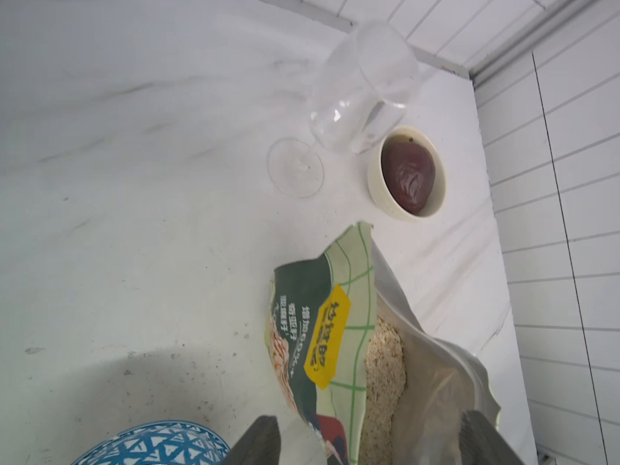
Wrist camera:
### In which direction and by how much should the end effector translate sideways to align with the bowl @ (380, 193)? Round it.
3 centimetres to the right, roughly.

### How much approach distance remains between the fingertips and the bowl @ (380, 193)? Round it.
Around 28 centimetres forward.

